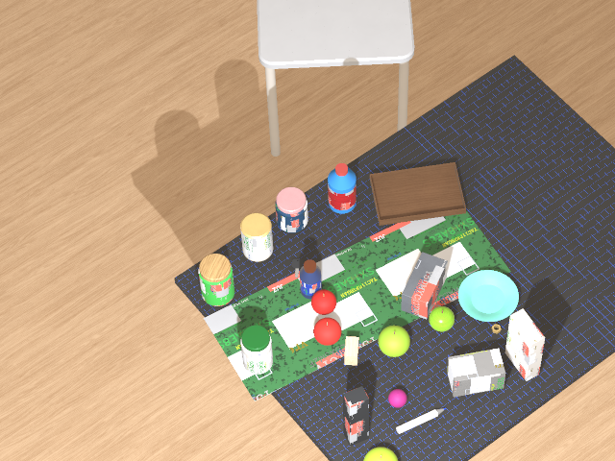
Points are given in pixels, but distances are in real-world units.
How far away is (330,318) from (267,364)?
0.183 metres

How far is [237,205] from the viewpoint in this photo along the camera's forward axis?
549.8 cm

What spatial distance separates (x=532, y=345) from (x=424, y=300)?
12.03 inches

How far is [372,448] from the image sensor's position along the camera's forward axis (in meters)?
4.134

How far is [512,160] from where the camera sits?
4610 mm

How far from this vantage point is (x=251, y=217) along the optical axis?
440.7 cm

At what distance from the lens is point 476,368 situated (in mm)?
4211

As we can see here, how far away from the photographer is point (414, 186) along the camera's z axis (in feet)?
14.994

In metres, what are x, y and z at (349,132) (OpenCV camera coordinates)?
(0.127, -0.299, 5.632)

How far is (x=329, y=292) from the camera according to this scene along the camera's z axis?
4.357 m

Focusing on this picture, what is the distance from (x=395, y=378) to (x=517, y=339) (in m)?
0.302

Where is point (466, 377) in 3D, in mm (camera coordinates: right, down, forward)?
(360, 334, 4198)

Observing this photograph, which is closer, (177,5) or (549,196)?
(549,196)

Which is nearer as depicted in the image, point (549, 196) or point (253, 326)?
point (253, 326)

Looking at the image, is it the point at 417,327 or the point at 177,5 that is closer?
the point at 417,327

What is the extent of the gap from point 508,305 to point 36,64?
207.0cm

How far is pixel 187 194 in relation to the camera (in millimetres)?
5523

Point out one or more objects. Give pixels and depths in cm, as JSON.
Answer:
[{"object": "box", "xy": [424, 285], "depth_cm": 433.1}]
